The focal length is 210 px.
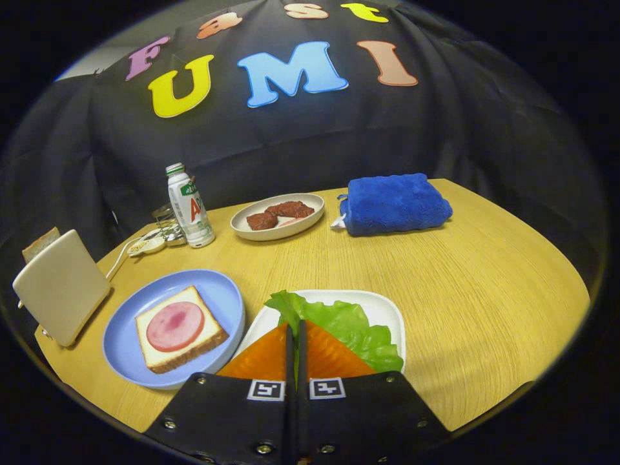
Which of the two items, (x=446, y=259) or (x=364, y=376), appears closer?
(x=364, y=376)

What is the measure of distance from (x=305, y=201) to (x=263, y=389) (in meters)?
0.47

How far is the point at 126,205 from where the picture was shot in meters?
0.74

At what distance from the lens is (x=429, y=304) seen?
0.18 metres

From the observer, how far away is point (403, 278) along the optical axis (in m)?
0.23

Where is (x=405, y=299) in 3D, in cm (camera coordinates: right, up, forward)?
(10.0, -7.7, 19.3)

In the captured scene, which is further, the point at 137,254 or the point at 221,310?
the point at 137,254

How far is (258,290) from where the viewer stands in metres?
0.25

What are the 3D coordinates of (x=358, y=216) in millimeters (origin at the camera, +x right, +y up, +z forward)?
(75, 29, 318)

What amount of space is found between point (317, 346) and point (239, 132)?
0.75 m

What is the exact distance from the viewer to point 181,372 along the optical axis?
12.7cm

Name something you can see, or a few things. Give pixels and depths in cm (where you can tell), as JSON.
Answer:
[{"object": "white tray", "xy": [389, 305], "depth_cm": 16.8}, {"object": "folded blue towel", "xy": [395, 203], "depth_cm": 31.2}, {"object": "leafy greens", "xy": [353, 326]}, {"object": "little glass jar", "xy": [169, 224]}, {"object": "small white bottle", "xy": [189, 206], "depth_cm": 37.4}, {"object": "cream toaster", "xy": [61, 289]}]

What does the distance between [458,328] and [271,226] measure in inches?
14.38

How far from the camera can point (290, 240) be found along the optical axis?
0.37 m

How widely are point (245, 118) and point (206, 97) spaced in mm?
210

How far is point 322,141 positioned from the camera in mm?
646

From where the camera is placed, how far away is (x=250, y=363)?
0.08 metres

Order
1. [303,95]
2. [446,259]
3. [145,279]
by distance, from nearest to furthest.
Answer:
[446,259] < [145,279] < [303,95]
